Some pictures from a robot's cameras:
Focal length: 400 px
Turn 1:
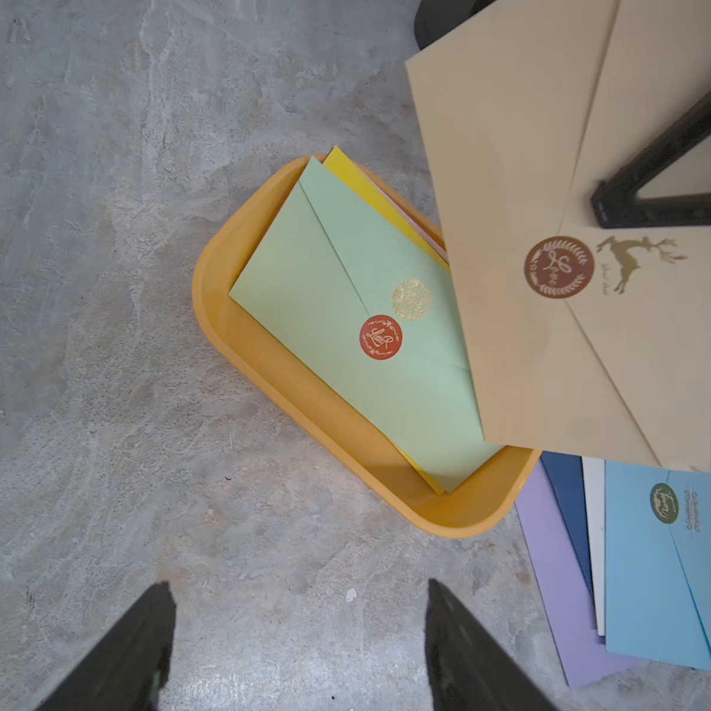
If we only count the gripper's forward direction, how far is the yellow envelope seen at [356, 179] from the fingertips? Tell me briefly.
Something like 22.6 centimetres.

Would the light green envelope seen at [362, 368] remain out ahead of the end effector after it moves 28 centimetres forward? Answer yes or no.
No.

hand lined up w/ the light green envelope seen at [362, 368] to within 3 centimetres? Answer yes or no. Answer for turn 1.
No.

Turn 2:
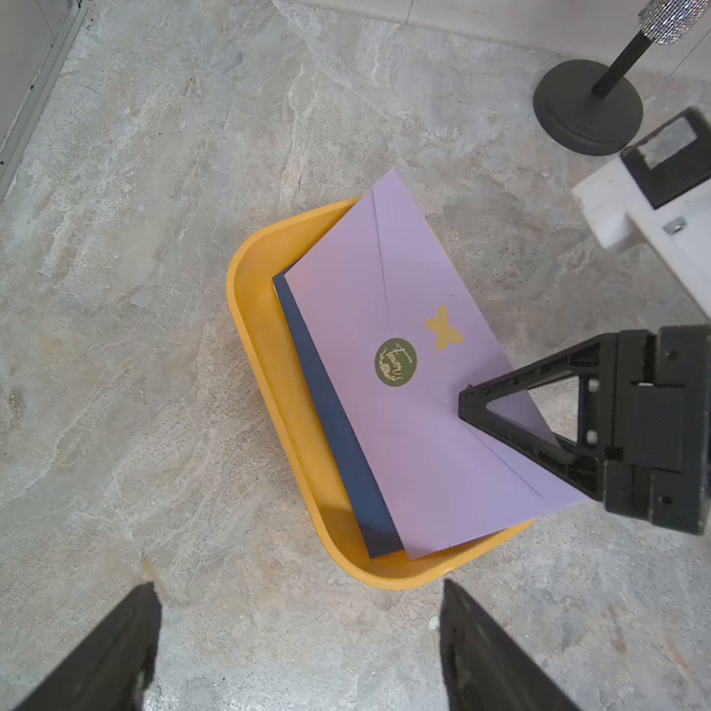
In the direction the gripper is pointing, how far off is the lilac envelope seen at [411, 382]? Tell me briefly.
That'd be 17.4 centimetres.

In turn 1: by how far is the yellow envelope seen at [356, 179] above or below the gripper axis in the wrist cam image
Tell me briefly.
That's 7.4 centimetres up, gripper frame.

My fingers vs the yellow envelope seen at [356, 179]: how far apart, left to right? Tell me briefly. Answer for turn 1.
About 3.6 centimetres to the right.

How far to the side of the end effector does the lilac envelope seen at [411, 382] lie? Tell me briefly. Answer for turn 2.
Just about 7.4 centimetres to the right.

